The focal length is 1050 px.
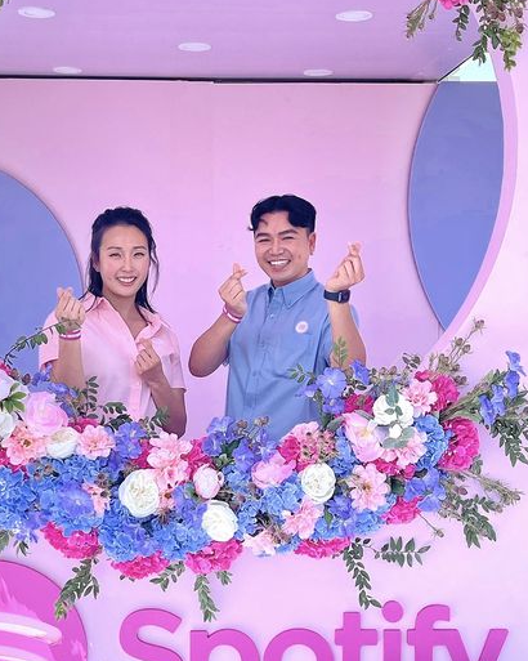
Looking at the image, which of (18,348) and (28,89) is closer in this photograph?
(18,348)

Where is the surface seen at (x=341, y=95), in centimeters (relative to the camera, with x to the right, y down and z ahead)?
(40, -122, 569)

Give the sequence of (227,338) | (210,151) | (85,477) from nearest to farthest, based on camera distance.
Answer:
(85,477), (227,338), (210,151)

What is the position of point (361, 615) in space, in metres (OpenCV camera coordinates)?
(0.28, 0.81, 2.98)

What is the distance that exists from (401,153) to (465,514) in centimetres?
316

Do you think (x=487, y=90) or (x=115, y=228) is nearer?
(x=115, y=228)

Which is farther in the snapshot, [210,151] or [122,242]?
[210,151]

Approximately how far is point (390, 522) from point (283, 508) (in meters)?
0.33

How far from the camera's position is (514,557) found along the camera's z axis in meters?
3.03

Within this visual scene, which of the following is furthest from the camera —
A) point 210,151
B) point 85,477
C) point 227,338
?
point 210,151

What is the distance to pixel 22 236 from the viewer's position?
547 centimetres

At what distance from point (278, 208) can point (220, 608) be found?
1997mm

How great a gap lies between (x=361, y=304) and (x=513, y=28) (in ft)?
9.46

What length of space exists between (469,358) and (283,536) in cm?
75

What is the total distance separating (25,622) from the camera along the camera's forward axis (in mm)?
2894

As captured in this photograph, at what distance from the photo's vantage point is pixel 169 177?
5.53 m

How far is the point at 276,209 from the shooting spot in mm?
4423

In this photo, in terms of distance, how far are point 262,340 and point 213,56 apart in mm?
1813

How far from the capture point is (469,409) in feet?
9.33

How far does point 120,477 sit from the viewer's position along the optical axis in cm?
270

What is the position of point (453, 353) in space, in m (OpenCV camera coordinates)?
(0.52, 0.07, 2.91)

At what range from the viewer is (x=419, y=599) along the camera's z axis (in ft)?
9.84

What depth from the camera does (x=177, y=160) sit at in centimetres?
553
